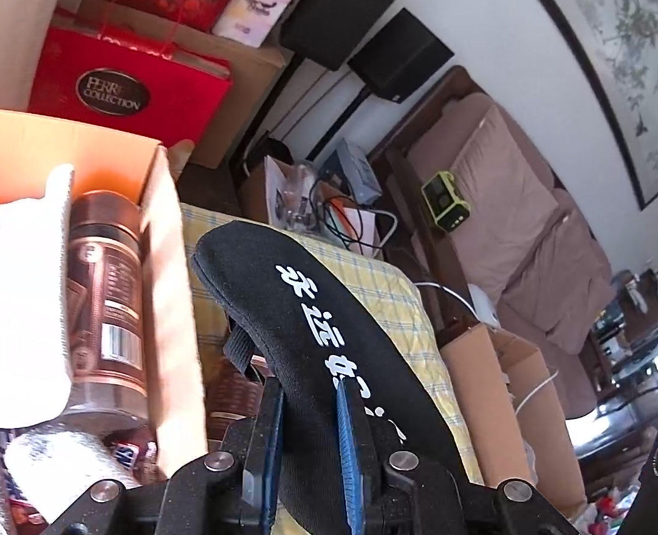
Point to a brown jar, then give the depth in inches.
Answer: 107,303, 7.4 in
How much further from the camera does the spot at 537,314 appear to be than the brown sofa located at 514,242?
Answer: 13.7 in.
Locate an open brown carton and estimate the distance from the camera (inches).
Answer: 502,407, 17.6 in
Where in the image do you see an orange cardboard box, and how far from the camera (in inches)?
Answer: 174,291, 8.2 in
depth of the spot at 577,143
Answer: 49.9 in.
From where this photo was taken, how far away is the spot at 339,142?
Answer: 45.1 in.
